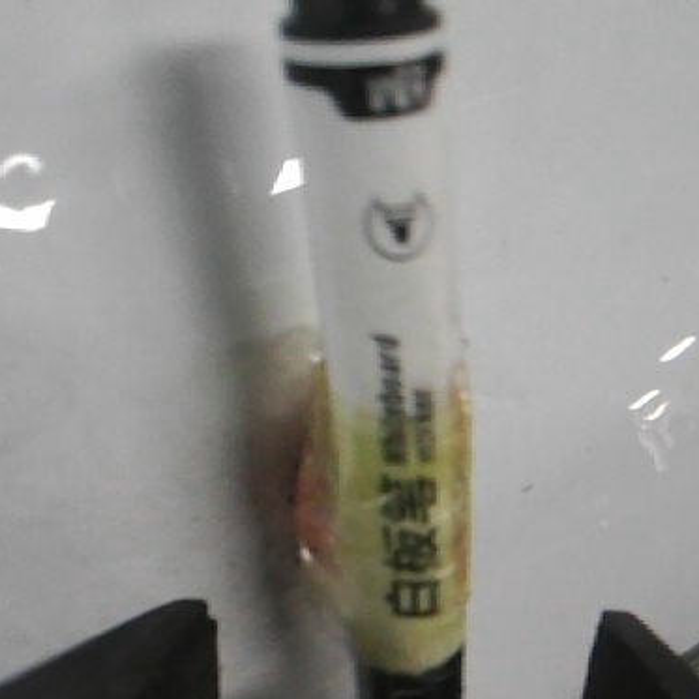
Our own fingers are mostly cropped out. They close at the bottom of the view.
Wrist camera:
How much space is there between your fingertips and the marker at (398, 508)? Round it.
Around 3 cm
